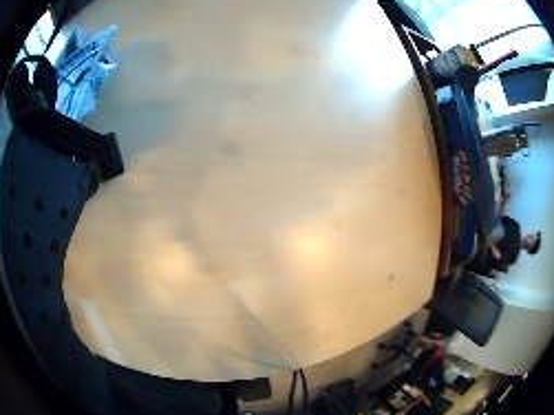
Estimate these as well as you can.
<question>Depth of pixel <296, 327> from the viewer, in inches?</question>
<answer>around 6.8 in</answer>
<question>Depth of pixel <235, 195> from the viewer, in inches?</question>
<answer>around 6.0 in</answer>
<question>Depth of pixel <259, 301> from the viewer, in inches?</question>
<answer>around 6.5 in</answer>
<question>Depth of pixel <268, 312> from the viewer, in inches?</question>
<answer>around 6.6 in</answer>
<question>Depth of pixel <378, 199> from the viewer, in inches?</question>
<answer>around 7.5 in</answer>
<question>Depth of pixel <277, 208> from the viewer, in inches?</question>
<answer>around 6.4 in</answer>
